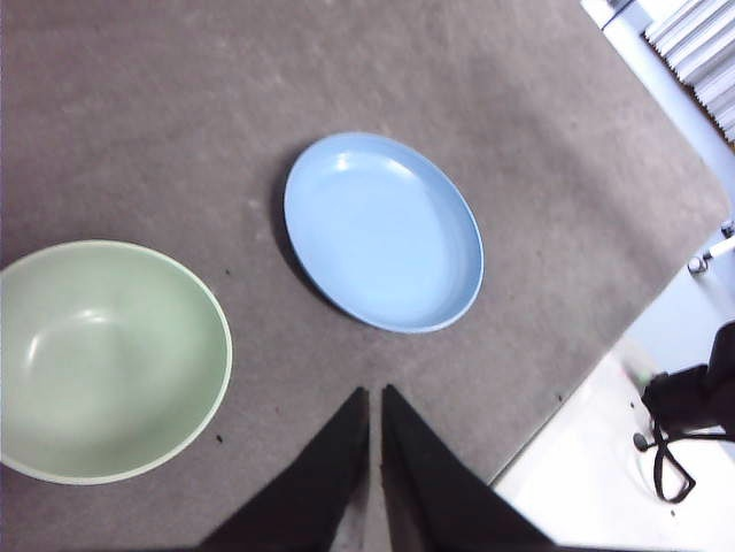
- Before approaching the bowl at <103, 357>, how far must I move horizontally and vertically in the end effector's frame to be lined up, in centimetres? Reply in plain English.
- To line the gripper up with the bowl at <103, 357> in its own frame, it should move 17.7 centimetres to the left and 9.6 centimetres down.
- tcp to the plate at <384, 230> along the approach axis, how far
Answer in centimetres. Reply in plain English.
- The axial distance from the jaws to the plate at <384, 230> is 36.5 centimetres.
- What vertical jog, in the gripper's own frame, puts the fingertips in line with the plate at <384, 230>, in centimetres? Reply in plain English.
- For the arm to point straight at the plate at <384, 230>, its up/down shift in the tool frame is 5.8 centimetres down.
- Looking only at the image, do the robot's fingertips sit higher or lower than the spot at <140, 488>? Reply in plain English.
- The robot's fingertips are higher in the image.
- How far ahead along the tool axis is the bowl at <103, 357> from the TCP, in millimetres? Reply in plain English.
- The forward distance from the fingertips along the approach axis to the bowl at <103, 357> is 194 millimetres.
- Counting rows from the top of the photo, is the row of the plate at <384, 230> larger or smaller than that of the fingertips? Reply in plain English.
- The row number is smaller for the plate at <384, 230>.
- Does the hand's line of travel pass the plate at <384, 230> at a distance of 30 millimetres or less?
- No.
